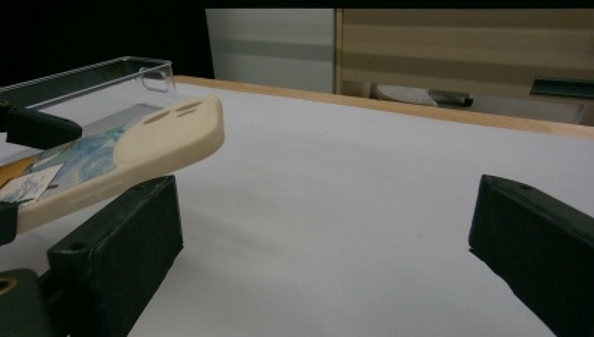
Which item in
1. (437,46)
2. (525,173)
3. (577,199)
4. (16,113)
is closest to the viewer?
(16,113)

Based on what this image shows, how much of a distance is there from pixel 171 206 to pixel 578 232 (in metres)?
0.096

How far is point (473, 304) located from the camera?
0.589 feet

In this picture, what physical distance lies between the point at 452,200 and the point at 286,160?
0.524ft

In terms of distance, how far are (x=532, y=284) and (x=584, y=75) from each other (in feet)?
4.797

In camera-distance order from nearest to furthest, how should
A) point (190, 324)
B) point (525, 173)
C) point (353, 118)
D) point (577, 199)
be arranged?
point (190, 324), point (577, 199), point (525, 173), point (353, 118)

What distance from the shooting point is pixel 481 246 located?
90mm

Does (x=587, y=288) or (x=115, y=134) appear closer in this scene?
(x=587, y=288)

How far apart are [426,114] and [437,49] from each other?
0.996 metres

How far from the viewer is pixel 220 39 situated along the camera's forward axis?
5.592 ft

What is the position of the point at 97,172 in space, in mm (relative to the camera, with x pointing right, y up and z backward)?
(-97, -2, -151)

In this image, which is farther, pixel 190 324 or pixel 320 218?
pixel 320 218

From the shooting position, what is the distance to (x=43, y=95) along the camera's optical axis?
1.212 ft

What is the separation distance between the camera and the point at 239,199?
27.6cm

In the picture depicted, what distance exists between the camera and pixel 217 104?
18.2 cm

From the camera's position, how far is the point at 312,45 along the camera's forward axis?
1.489m

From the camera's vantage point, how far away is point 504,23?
1.136 meters

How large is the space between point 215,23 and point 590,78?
165.7 cm

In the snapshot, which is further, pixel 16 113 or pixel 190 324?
pixel 16 113

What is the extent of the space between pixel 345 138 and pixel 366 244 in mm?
165

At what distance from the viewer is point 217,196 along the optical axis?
0.280 meters

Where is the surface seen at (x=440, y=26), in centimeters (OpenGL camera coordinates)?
(57.4, 56.5, -123.6)

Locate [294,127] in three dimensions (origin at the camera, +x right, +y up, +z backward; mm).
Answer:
(-4, 52, -396)
